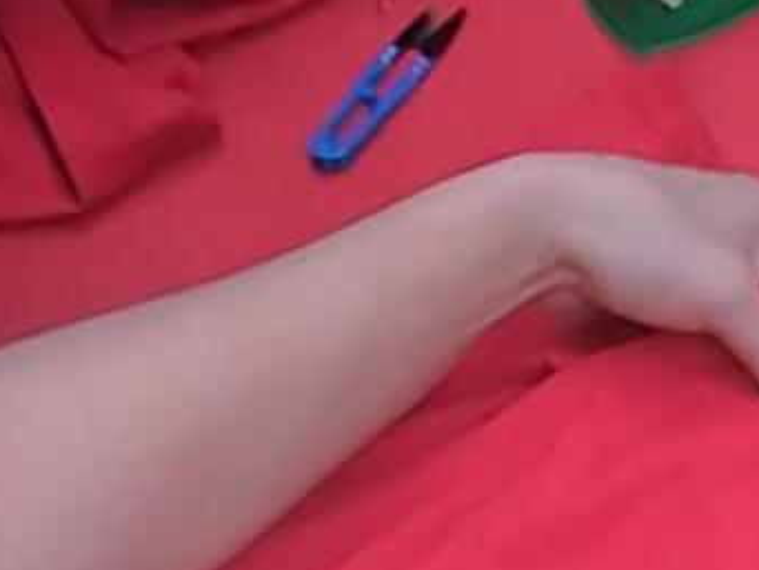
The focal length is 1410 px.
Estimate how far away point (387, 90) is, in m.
0.603
